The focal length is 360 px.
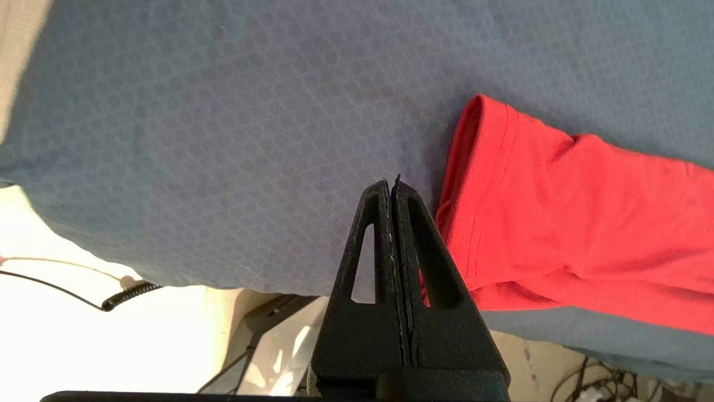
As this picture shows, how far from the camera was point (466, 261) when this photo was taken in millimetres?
196

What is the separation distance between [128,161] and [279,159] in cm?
7.3

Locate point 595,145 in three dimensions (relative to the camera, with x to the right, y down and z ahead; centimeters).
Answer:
(14.2, -3.7, 21.7)

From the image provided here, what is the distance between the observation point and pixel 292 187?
0.195 metres

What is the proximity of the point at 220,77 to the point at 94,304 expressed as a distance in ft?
2.185

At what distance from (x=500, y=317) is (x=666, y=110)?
194 millimetres

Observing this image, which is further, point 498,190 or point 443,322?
point 498,190

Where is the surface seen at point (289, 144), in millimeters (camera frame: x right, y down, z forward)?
(-35, -32, 186)

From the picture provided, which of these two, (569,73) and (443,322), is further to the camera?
(569,73)

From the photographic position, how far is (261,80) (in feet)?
0.573

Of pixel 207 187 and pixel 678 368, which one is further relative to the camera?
pixel 678 368

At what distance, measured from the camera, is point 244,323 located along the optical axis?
0.647 metres

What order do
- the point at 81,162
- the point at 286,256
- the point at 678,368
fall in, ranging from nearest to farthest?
the point at 81,162 < the point at 286,256 < the point at 678,368

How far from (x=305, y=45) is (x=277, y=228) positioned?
0.097m

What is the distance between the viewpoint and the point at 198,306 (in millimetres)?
690

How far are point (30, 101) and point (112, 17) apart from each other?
57 millimetres

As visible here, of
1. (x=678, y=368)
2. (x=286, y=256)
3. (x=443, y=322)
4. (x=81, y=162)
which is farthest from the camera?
(x=678, y=368)

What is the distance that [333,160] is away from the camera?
0.637 ft

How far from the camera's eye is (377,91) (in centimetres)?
19.1

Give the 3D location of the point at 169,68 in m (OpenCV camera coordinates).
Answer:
(-0.087, -0.064, 0.166)

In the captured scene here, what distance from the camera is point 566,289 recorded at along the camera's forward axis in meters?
0.257

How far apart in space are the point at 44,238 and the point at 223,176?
2.061 ft

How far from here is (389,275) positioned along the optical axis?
0.292ft
